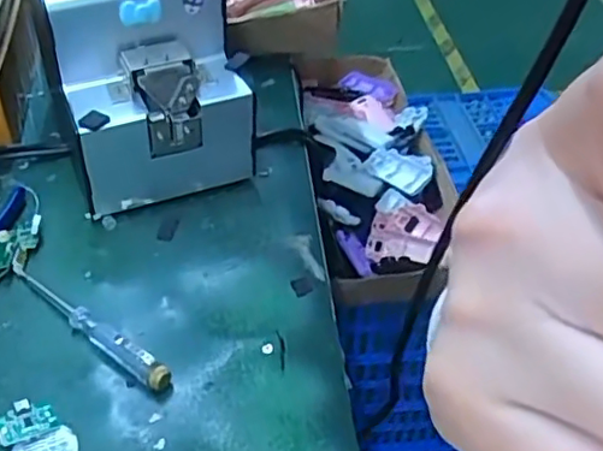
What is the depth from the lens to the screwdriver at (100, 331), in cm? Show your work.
Edges: (13, 264), (170, 387)
Physical size across the line of sight: about 12.1 cm
Apparent size = sqrt((170 - 13)^2 + (387 - 264)^2) = 199 px
Focal length: about 680 px
Depth = focal length * physical size / apparent size = 680 * 12.1 / 199 = 41.3 cm
